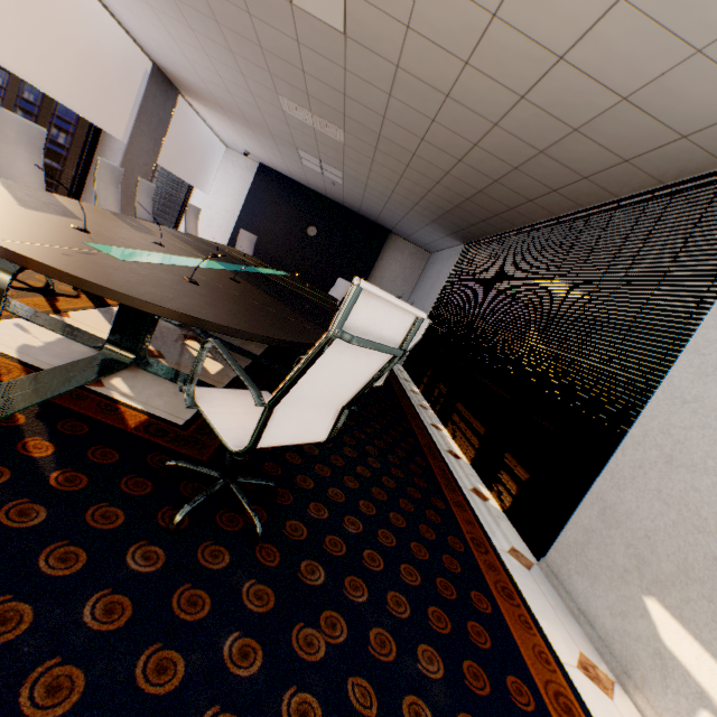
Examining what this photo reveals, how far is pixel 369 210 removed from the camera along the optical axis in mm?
9016

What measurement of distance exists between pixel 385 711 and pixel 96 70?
263ft

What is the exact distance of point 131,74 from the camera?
237 inches

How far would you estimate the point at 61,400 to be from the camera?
180 cm

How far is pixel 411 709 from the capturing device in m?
1.18

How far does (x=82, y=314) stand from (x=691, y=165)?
4.77m

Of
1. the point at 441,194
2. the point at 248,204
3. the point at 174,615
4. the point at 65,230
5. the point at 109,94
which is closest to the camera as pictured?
the point at 174,615

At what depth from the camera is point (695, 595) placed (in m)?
1.65

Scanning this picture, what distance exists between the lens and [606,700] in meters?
1.62

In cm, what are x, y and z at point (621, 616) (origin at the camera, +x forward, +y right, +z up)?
(189, 138, -136)

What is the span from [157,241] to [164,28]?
11.8ft

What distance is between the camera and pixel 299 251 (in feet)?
33.8

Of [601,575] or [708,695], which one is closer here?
[708,695]

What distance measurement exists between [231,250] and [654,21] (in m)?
6.06

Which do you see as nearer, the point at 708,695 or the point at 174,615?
the point at 174,615

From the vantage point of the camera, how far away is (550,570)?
2.38 metres

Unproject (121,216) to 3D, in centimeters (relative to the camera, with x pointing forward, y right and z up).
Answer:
(359, -237, 142)

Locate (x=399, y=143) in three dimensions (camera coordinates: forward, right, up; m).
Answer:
(4.57, 0.52, 2.73)

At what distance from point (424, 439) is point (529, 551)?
4.90ft

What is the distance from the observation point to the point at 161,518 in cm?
143

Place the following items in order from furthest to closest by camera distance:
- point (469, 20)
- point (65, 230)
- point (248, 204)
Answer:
point (248, 204) > point (469, 20) > point (65, 230)

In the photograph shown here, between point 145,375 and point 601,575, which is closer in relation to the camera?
point 601,575

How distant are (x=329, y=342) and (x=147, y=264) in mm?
1507
